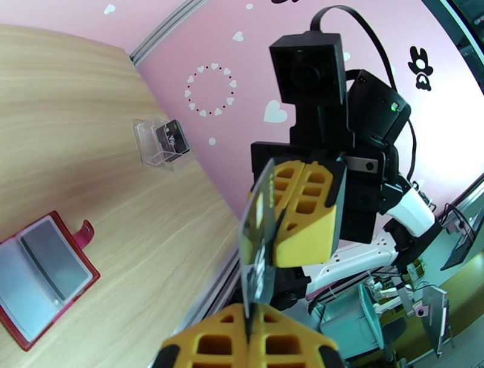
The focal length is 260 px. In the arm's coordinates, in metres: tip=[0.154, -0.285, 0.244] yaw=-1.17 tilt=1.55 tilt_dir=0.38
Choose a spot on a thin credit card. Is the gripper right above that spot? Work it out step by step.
Thin credit card: pixel (258, 243)
Where the gripper would land: (73, 362)
Error right in the image ≈ -0.015 m (as if seen from straight overhead; perspective puts the point's pixel right of the landing spot)
Error up in the image ≈ 0.017 m
Image right, in the arm's axes = (cos(yaw), sin(yaw)) = (cos(-1.17), sin(-1.17)) = (0.390, -0.921)
Image up, in the arm's axes = (-sin(yaw), cos(yaw)) = (0.921, 0.390)
Move = error right × image right + error up × image up = -0.015 × (0.390, -0.921) + 0.017 × (0.921, 0.390) = (0.010, 0.020) m
New position = tip + move = (0.154, -0.285) + (0.010, 0.020) = (0.164, -0.265) m
Distance to move = √(0.010² + 0.020²) = 0.022 m
Lined up (within 0.02 m)? 0.022 ≥ 0.02, so no
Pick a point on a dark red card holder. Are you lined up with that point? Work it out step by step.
Dark red card holder: pixel (46, 282)
Where the gripper would land: (73, 362)
Error right in the image ≈ -0.066 m
Error up in the image ≈ 0.063 m
Image right, in the arm's axes = (cos(yaw), sin(yaw)) = (cos(-1.17), sin(-1.17)) = (0.390, -0.921)
Image up, in the arm's axes = (-sin(yaw), cos(yaw)) = (0.921, 0.390)
Move = error right × image right + error up × image up = -0.066 × (0.390, -0.921) + 0.063 × (0.921, 0.390) = (0.032, 0.085) m
New position = tip + move = (0.154, -0.285) + (0.032, 0.085) = (0.186, -0.200) m
Distance to move = √(0.032² + 0.085²) = 0.091 m
Lined up (within 0.02 m)? 0.091 ≥ 0.02, so no
